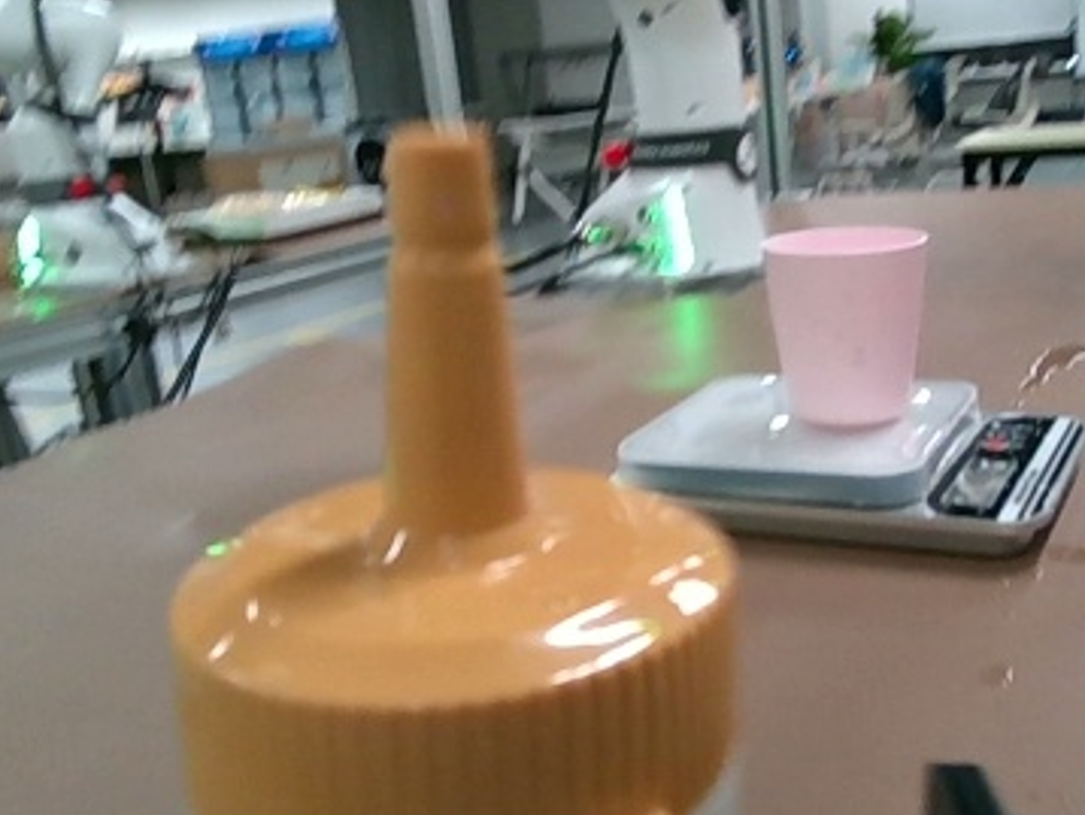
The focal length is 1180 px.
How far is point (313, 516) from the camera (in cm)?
10.9
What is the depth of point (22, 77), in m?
1.533
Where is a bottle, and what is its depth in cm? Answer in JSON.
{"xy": [453, 698], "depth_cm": 8.7}
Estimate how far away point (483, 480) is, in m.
0.105
